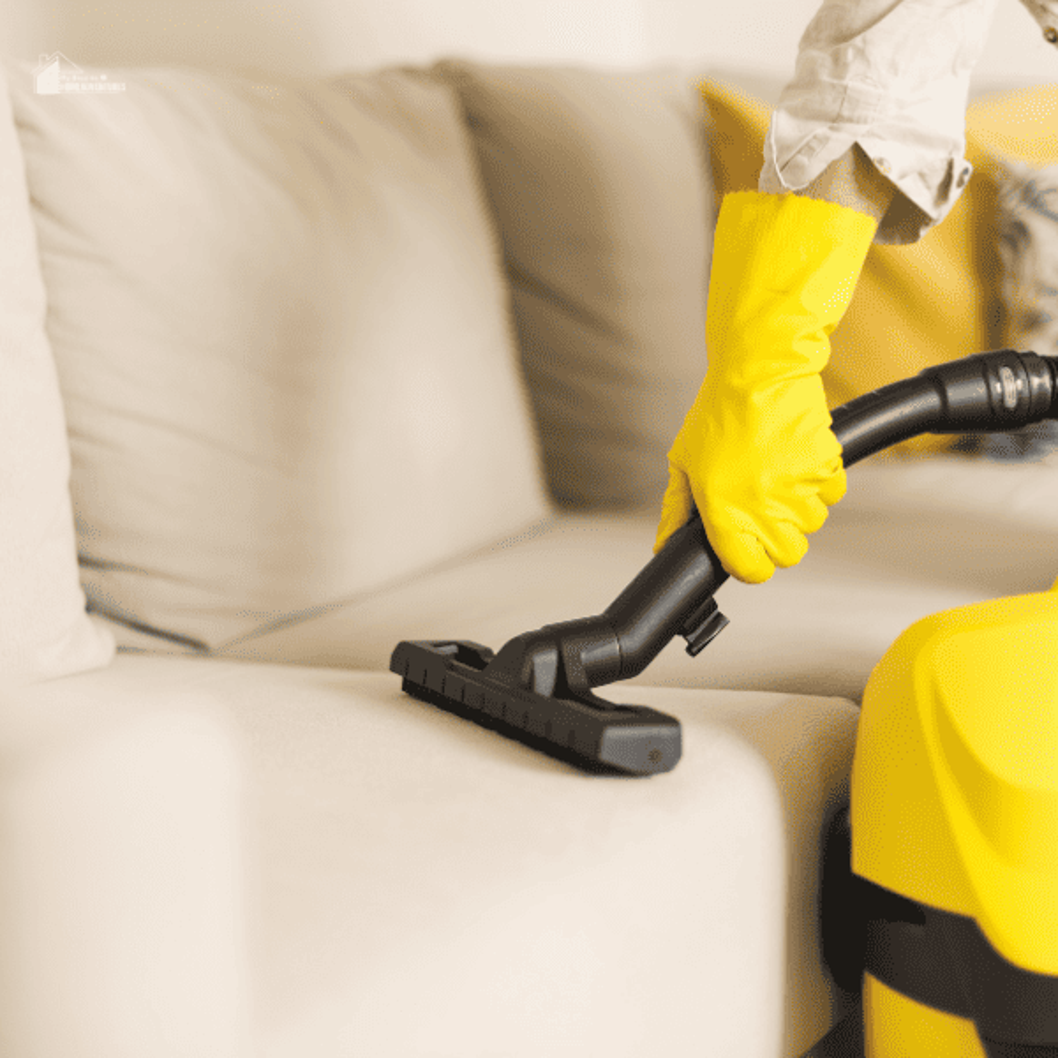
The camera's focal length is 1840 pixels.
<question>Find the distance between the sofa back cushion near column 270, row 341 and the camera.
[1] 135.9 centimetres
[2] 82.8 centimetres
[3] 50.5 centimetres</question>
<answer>[1] 135.9 centimetres</answer>
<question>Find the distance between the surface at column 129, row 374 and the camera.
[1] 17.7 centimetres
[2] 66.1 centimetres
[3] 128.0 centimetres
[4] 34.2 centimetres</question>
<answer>[3] 128.0 centimetres</answer>
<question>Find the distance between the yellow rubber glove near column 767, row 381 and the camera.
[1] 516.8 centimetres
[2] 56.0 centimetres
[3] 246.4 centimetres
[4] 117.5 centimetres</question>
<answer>[4] 117.5 centimetres</answer>
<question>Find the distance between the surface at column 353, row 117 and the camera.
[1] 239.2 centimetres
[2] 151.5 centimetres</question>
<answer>[2] 151.5 centimetres</answer>
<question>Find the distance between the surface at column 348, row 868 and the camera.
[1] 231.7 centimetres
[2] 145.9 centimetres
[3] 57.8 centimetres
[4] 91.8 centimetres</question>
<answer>[4] 91.8 centimetres</answer>
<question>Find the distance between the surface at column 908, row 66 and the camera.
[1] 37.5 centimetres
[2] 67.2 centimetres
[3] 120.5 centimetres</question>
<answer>[3] 120.5 centimetres</answer>
